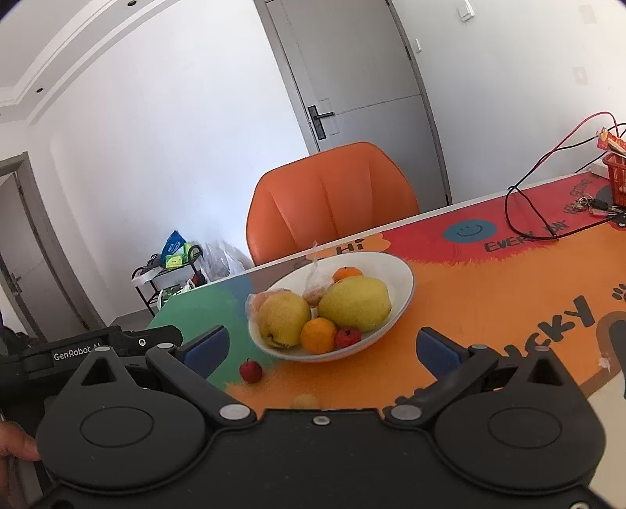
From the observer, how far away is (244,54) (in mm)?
1543

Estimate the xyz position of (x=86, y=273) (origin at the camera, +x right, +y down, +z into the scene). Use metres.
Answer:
(-2.262, 0.154, 2.126)

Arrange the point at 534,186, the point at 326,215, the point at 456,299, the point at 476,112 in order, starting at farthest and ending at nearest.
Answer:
the point at 476,112 → the point at 326,215 → the point at 534,186 → the point at 456,299

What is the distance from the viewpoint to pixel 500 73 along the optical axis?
82.0 cm

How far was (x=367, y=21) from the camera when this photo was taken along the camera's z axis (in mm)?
1453

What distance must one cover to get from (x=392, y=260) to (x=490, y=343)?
0.554 feet

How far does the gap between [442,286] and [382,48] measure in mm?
1878

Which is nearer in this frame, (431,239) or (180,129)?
(431,239)

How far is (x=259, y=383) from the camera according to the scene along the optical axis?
29.9 centimetres

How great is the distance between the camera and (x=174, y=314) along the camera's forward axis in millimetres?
534

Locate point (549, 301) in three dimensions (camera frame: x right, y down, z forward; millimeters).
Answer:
(249, 47, 244)

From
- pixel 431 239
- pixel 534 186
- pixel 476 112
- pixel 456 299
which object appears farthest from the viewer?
pixel 476 112

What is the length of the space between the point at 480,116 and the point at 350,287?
1318mm

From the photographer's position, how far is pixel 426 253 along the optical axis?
43.2cm

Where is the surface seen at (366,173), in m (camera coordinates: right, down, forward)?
(0.122, -0.231, 0.769)

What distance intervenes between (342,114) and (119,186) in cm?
179.8

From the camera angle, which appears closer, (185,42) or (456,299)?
(456,299)

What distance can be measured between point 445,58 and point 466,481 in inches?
67.07

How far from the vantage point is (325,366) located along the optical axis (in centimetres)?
29.4

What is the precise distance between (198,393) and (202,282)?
2.100m

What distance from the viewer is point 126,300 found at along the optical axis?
2327mm

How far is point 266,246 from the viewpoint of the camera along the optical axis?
0.802m

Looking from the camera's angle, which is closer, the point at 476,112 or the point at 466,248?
the point at 466,248
